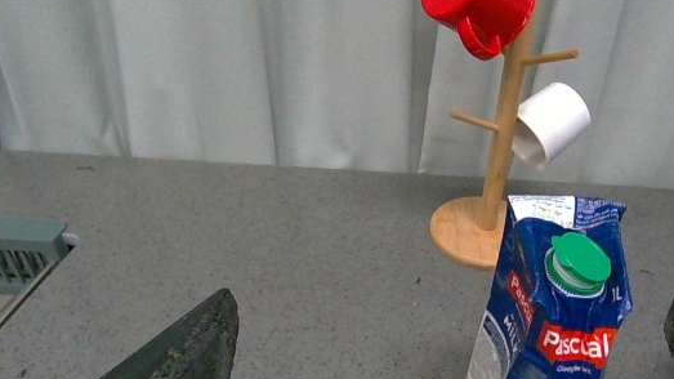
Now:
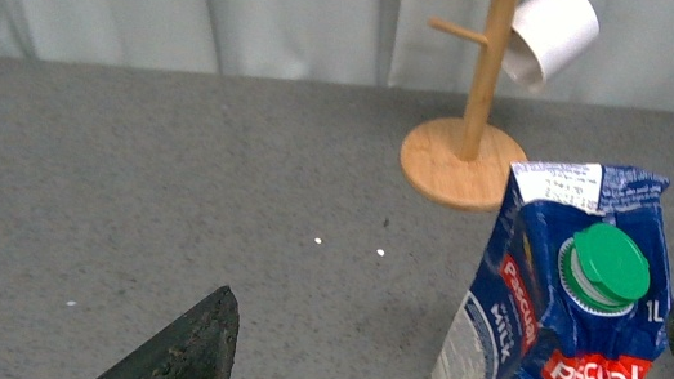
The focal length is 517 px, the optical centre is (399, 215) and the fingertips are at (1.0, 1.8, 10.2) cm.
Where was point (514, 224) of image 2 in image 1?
[513, 241]
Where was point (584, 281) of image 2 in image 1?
[561, 270]
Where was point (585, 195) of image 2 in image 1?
[563, 217]
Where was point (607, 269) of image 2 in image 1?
[576, 259]
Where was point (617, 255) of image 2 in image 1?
[585, 251]
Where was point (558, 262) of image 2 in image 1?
[544, 261]
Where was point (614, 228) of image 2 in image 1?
[584, 236]
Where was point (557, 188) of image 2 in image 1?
[541, 211]
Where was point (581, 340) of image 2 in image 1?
[564, 316]
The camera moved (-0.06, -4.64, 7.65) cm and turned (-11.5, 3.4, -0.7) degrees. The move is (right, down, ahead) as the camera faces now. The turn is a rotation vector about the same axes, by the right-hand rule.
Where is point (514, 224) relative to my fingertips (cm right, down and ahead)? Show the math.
Same point in image 1: (513, 241)
Lens distortion: small
Without the rotation = (513, 241) rotated by (11.5, -3.4, 0.7) degrees = (482, 138)
Parallax in y = 138 - 224 = -86 px
Pixels from centre = 138 - 215 = -77 px
Depth = (focal length * move down - pixels from centre * move ahead) / parallax = (517 * (-4.64) - (-77) * 7.65) / (-86) = (-2398.88 - (-589.05)) / (-86) = -1809.83 / (-86) = 21.0 cm
Right of the camera = (x - centre x) * depth / focal length = (514 - 399) * 21.0 / 517 = 4.7 cm
Down from the camera = (y - centre y) * depth / focal length = (224 - 215) * 21.0 / 517 = 0.4 cm
From the fingertips = (right, down, depth) - fingertips = (4.7, 0.4, 21.0) - (1.0, 1.8, 10.2) = (3.7, -1.4, 10.8) cm
Is that point where the fingertips would close? no
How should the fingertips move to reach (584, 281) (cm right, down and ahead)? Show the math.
Same point in image 1: (561, 270)
Lens distortion: small
Without the rotation = (561, 270) rotated by (11.5, -3.4, 0.7) degrees = (528, 168)
Parallax in y = 168 - 281 = -113 px
Pixels from centre = 168 - 215 = -47 px
Depth = (focal length * move down - pixels from centre * move ahead) / parallax = (517 * (-4.64) - (-47) * 7.65) / (-113) = (-2398.88 - (-359.55)) / (-113) = -2039.33 / (-113) = 18.0 cm
Right of the camera = (x - centre x) * depth / focal length = (584 - 399) * 18.0 / 517 = 6.4 cm
Down from the camera = (y - centre y) * depth / focal length = (281 - 215) * 18.0 / 517 = 2.3 cm
From the fingertips = (right, down, depth) - fingertips = (6.4, 2.3, 18.0) - (1.0, 1.8, 10.2) = (5.4, 0.5, 7.8) cm
Is that point where the fingertips would close? no
